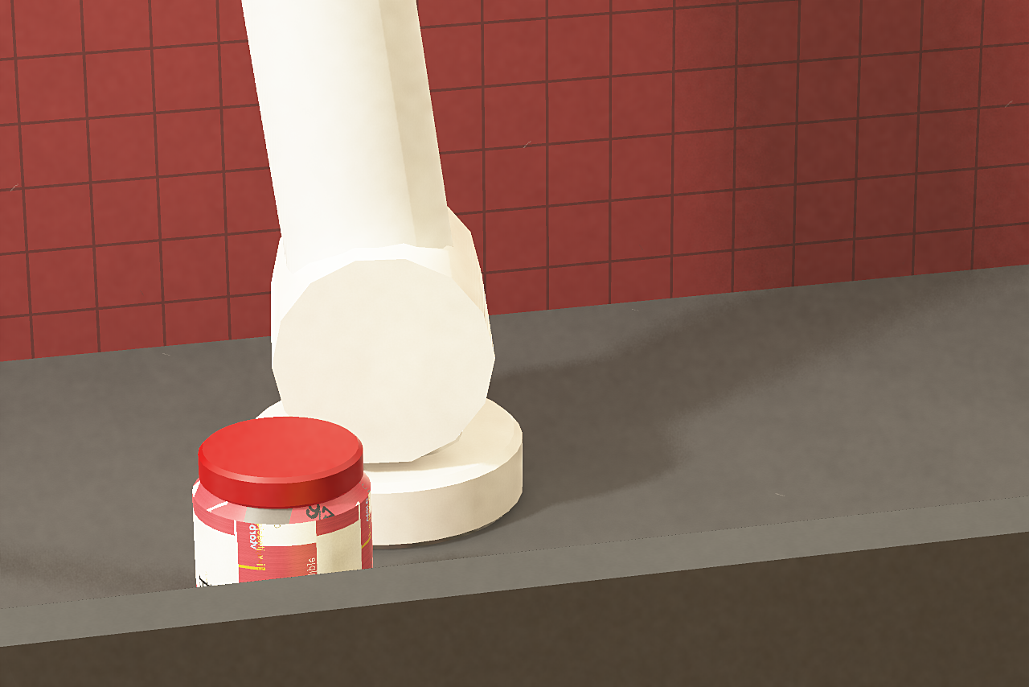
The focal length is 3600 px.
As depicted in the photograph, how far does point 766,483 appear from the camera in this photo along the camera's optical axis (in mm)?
1810

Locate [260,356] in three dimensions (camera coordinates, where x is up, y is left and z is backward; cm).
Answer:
(-0.7, 13.9, -197.6)

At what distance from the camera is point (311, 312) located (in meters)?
1.702

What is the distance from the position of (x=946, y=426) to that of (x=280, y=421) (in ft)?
1.366

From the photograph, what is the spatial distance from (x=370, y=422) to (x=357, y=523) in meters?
0.141

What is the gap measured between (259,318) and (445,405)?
30.0 cm

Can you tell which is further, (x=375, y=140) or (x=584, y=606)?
(x=375, y=140)

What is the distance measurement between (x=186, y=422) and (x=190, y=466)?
58 millimetres

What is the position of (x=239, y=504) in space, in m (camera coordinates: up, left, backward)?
(-0.071, 0.120, -1.574)

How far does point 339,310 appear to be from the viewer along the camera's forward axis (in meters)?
1.703

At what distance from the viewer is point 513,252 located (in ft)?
6.636

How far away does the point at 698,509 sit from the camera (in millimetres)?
1781

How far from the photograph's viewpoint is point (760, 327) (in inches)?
79.27

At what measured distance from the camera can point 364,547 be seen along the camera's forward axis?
5.250 feet

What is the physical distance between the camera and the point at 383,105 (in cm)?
169.0

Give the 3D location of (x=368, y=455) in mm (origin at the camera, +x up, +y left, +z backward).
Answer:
(-54, 70, -1731)

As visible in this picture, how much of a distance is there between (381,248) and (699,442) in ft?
0.786

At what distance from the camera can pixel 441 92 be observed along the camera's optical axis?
77.89 inches

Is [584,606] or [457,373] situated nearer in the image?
[584,606]

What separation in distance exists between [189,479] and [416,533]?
0.146 metres
